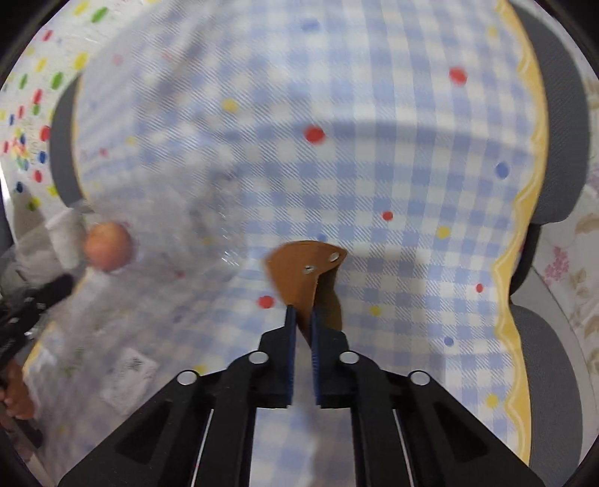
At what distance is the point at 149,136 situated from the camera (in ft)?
0.551

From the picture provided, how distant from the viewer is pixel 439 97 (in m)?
0.121

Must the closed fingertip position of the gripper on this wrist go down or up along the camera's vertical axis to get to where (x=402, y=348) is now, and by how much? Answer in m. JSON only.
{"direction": "down", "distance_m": 0.038}

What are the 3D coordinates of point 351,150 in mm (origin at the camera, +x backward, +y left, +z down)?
(-166, -39, -83)

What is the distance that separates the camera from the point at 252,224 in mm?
233

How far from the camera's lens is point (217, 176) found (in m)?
0.201

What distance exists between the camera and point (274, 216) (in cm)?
22.4

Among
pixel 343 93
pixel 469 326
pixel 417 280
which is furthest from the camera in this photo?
pixel 417 280

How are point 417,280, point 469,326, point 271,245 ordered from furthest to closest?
point 271,245, point 417,280, point 469,326

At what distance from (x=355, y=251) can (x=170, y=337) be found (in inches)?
7.70

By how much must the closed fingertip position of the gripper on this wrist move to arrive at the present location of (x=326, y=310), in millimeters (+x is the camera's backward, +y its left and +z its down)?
(-3, -13, -4)

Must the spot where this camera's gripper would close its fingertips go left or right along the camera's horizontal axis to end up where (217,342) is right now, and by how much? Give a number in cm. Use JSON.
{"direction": "left", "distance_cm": 7.0}

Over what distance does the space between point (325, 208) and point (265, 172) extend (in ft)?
0.210

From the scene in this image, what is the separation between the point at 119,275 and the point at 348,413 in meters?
0.333

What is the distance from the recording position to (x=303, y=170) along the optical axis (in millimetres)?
187

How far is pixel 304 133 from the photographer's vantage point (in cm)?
16.5

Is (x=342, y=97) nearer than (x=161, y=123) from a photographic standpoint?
Yes

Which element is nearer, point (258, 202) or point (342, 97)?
point (342, 97)

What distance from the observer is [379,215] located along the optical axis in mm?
197

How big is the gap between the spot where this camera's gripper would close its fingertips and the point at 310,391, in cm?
6.0

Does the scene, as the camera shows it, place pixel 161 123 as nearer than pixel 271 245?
Yes

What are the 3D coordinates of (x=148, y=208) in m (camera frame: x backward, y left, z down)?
(-0.223, 0.181, -0.055)

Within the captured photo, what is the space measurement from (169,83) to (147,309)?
23.0 cm

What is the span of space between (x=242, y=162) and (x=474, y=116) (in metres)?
0.205

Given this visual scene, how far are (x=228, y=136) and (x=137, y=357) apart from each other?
21.7 centimetres

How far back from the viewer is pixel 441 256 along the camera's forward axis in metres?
0.197

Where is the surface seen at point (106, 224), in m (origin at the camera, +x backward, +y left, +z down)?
(-0.268, 0.312, -0.049)
